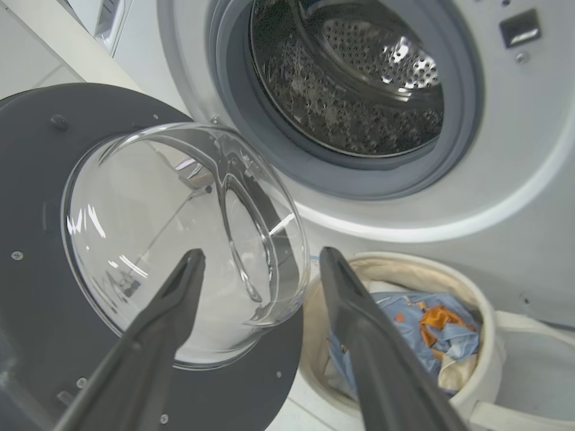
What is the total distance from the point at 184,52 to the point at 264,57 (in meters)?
0.139

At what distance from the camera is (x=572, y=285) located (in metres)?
0.348

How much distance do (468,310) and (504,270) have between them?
68mm

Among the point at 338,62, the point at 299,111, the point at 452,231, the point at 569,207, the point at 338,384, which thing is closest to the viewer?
the point at 569,207

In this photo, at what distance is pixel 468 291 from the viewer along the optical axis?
15.03 inches

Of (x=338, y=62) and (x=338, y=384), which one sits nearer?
(x=338, y=384)

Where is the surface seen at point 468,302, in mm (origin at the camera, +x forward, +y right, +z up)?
(386, 227, -109)

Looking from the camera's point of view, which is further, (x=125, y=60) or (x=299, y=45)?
(x=299, y=45)

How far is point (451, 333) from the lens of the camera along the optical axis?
0.340 m

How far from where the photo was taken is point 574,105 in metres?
0.209

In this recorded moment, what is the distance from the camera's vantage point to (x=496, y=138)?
0.273 m

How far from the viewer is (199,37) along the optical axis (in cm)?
33.9

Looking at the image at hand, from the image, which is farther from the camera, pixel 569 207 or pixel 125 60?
pixel 125 60

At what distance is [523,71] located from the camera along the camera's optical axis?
0.718 ft

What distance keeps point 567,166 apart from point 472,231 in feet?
0.437

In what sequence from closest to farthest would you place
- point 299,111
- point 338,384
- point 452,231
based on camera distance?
point 452,231, point 338,384, point 299,111

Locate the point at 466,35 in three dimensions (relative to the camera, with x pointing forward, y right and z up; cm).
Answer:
(22.0, 13.1, 13.2)

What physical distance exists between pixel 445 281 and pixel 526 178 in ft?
0.604

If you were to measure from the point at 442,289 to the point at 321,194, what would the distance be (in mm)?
223

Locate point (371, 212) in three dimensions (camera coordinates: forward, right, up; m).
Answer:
(0.470, 0.129, 0.005)

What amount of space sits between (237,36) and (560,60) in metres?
0.326

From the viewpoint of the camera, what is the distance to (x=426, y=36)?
0.750 ft

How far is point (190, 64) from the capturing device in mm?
383
